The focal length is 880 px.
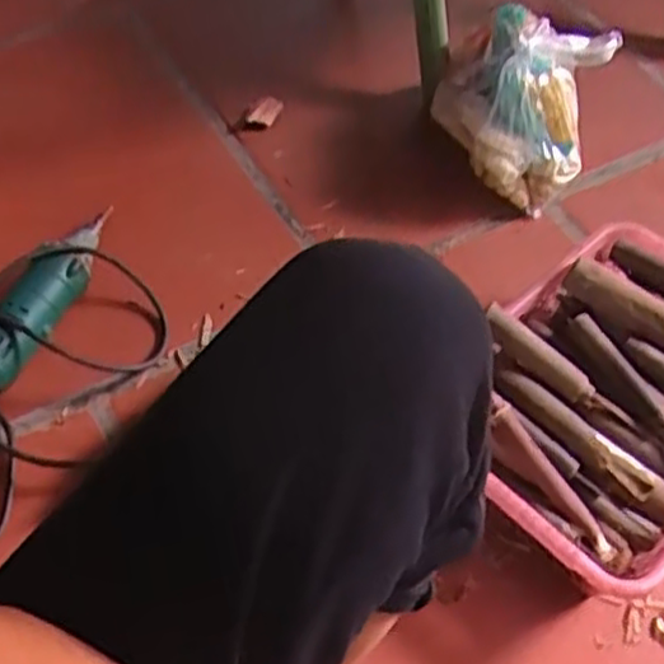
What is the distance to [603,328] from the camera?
0.768 meters

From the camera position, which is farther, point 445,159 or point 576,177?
point 445,159

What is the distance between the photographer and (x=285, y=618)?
0.362 meters

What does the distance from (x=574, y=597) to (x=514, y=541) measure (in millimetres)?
63

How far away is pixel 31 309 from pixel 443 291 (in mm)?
507

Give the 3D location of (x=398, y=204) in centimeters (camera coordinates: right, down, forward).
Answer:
(8.2, -15.7, 108.5)

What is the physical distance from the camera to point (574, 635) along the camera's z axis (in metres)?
0.684

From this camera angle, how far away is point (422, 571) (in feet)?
1.294

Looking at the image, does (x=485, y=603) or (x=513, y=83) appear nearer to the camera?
(x=485, y=603)

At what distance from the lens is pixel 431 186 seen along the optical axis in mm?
1085

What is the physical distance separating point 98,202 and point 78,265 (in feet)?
0.280

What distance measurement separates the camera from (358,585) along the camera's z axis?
1.186 ft

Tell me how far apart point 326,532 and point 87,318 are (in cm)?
52.7

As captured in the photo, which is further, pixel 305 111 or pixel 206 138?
pixel 305 111

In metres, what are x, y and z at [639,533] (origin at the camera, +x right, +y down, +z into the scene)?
(0.241, 0.158, 0.686)

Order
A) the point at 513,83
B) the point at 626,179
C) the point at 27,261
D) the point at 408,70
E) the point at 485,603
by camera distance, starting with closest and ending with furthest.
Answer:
1. the point at 485,603
2. the point at 27,261
3. the point at 513,83
4. the point at 626,179
5. the point at 408,70

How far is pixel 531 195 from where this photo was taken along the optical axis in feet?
3.113

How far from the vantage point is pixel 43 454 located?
2.405ft

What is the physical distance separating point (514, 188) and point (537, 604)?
0.442 metres

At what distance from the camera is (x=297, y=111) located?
101.9cm

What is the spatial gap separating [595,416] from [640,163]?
39.8 centimetres

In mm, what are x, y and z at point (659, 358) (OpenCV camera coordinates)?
(285, 23, 765)

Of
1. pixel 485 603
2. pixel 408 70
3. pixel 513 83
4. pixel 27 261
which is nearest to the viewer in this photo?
pixel 485 603
